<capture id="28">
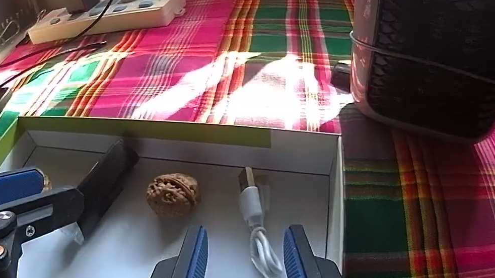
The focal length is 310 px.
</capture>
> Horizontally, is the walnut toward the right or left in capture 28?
left
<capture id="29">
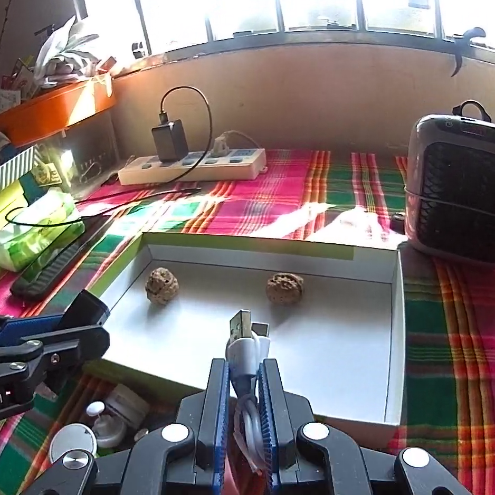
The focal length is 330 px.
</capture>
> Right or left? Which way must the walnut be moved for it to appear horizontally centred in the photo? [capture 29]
right
